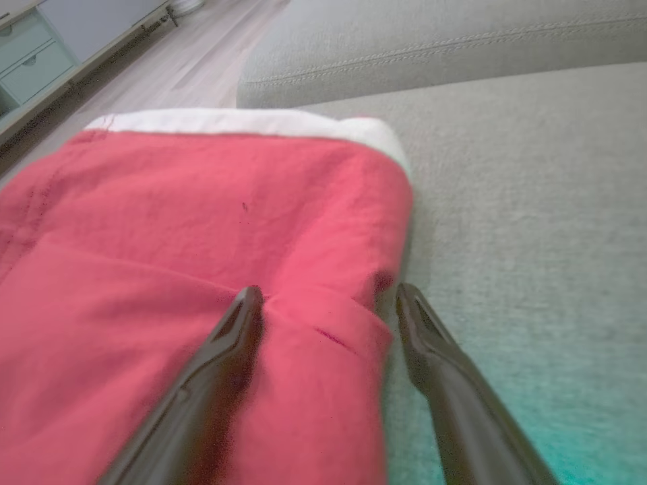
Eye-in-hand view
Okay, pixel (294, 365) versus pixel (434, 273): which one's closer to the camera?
Pixel (294, 365).
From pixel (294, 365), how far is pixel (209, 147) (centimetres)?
9.5 cm.
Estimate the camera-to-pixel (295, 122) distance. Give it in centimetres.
13.3 cm.
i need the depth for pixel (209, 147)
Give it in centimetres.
13.3 cm.
